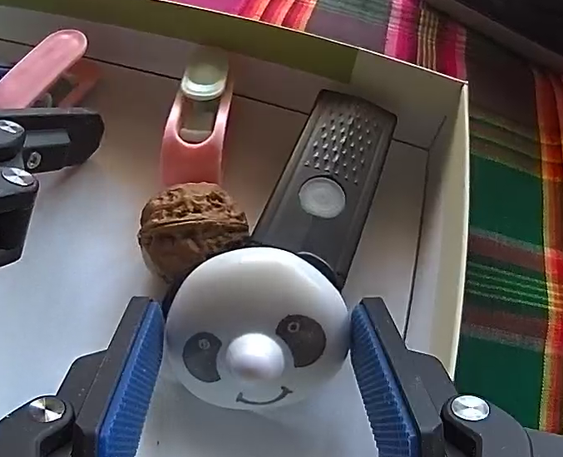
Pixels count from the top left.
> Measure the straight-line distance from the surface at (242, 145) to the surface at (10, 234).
9.4 centimetres
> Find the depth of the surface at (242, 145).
17.1 centimetres
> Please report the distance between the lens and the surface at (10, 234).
9.2 centimetres
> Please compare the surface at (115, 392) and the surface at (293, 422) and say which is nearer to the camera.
the surface at (115, 392)
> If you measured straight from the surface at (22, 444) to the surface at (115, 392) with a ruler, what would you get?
2.1 centimetres
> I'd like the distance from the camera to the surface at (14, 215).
9.2 centimetres
